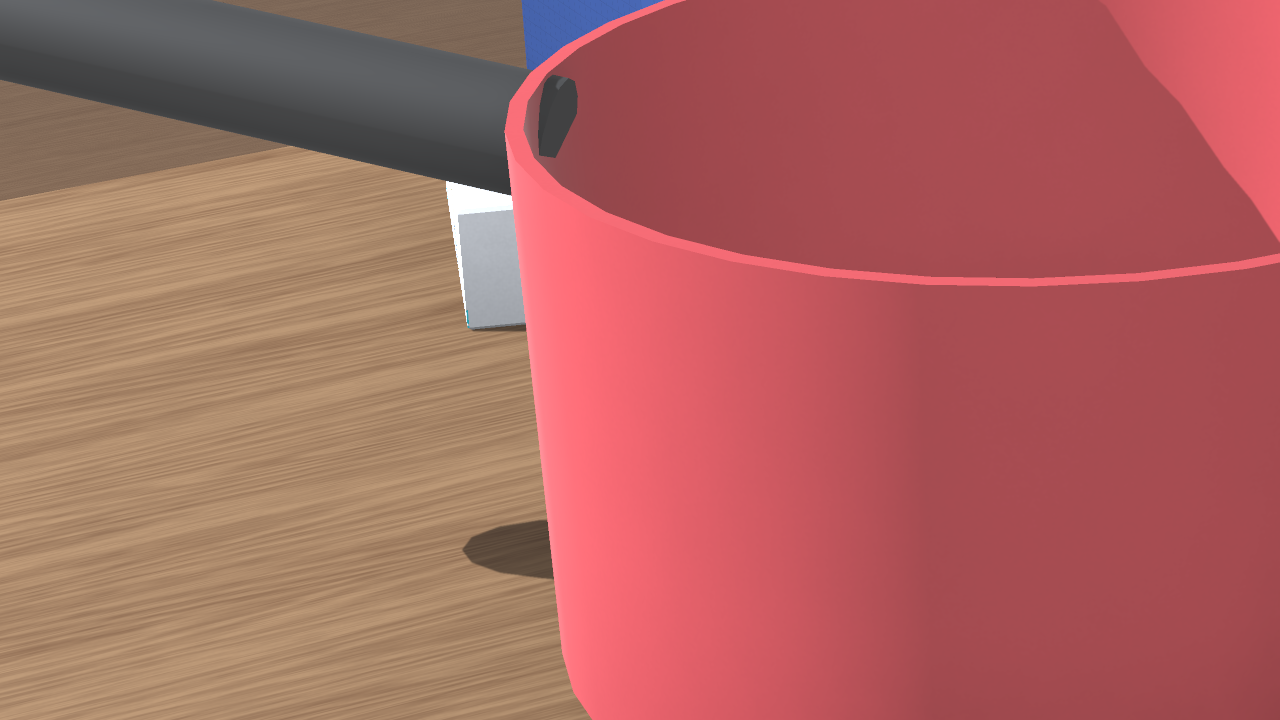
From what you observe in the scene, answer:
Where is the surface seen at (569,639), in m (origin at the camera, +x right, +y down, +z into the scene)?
(-0.012, 0.046, 0.532)

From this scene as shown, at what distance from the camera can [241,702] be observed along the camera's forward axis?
0.541 meters

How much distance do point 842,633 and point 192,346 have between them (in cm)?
25.5

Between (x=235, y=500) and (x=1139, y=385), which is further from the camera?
(x=235, y=500)

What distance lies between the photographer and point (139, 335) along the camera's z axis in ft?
2.282

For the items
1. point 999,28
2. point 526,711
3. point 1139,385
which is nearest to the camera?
point 1139,385

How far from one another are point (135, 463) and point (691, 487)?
0.190 metres

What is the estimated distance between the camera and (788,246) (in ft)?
1.976

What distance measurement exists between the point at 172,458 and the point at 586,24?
2975mm

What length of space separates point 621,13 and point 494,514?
9.511ft

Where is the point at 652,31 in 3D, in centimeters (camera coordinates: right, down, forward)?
(0.2, -5.8, 56.9)

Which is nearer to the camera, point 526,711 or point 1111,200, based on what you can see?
point 526,711

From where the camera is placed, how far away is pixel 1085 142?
602mm

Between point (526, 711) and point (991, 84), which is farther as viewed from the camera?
point (991, 84)

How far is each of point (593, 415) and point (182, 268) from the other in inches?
10.24

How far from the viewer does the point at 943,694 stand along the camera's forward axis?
0.468 metres

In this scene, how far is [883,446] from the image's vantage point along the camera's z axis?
45.5 centimetres

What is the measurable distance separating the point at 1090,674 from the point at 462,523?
0.552 feet

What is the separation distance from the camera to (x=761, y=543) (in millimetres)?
472

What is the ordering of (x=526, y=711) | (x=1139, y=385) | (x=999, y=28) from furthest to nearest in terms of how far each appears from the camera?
(x=999, y=28) > (x=526, y=711) > (x=1139, y=385)

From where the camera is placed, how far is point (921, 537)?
18.05 inches

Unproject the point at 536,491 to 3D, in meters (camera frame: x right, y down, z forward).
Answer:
(-0.020, 0.025, 0.610)

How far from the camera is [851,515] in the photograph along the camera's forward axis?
0.461 meters
